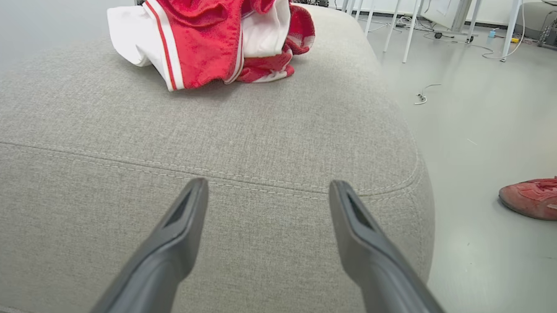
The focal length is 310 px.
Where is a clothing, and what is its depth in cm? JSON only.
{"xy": [216, 28], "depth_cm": 27.0}
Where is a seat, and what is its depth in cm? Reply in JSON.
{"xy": [142, 145], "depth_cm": 24.0}
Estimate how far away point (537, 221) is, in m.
0.694
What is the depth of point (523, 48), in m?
2.418
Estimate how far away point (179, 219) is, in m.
0.080
